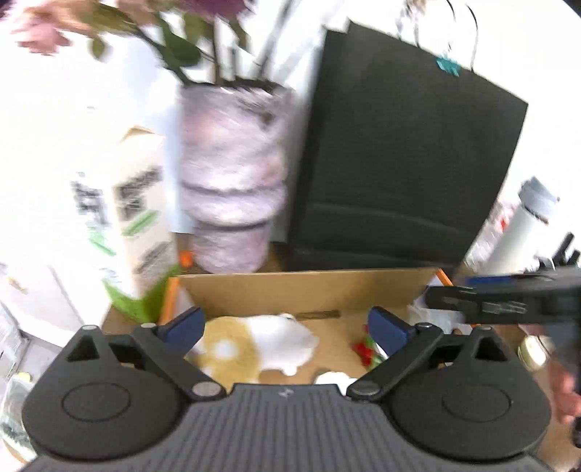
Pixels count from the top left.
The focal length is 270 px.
Q1. Find the distance between the surface at 422,312 and the camera.
a) 19.4 inches
b) 11.1 inches
A1. b

Q2. Tell me the distance from the camera to the surface at 151,334.
a) 3.3 inches
b) 1.2 inches
c) 2.0 inches
d) 0.7 inches
A2. a

Q3. Can you estimate how far the surface at 422,312 is from the surface at 263,377?
a) 7.6 inches
b) 4.0 inches
c) 14.5 inches
d) 2.1 inches
A3. a

Q4. Quick one: depth of the surface at 144,308?
a) 4.9 inches
b) 21.1 inches
c) 10.2 inches
A4. c

Q5. Tell me how far into the scene the surface at 91,193 sits, measured from the camera.
a) 7.0 inches
b) 13.5 inches
c) 25.9 inches
A5. a

Q6. Are the camera and the surface at 263,377 less than 7 inches apart?
a) No
b) Yes
A6. a

Q7. distance from camera to the surface at 285,293?
a) 7.4 inches
b) 11.5 inches
A7. b

Q8. In this image, is the surface at 196,264 over 8 inches away from the camera?
a) Yes
b) No
A8. a

